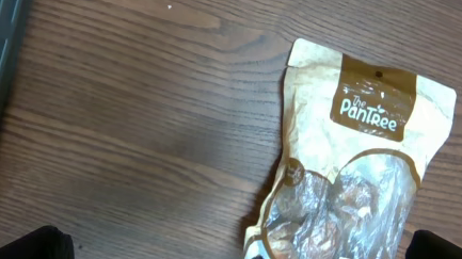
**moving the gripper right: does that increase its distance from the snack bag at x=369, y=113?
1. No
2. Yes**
1

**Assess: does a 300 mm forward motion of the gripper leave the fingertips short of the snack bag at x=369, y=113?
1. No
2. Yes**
1

